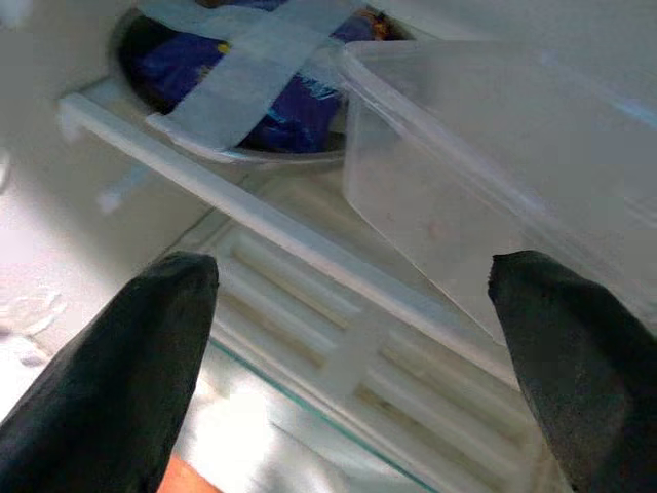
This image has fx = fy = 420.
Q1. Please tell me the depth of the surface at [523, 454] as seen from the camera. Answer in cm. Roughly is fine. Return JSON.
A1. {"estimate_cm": 27}

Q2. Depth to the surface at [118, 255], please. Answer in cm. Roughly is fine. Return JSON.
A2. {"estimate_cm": 30}

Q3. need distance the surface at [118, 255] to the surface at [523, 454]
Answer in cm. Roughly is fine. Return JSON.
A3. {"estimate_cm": 32}

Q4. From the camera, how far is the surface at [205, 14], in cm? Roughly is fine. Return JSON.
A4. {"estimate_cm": 20}

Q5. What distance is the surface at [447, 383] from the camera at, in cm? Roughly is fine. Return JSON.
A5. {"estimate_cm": 30}

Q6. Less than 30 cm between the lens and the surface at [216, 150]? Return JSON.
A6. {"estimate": true}

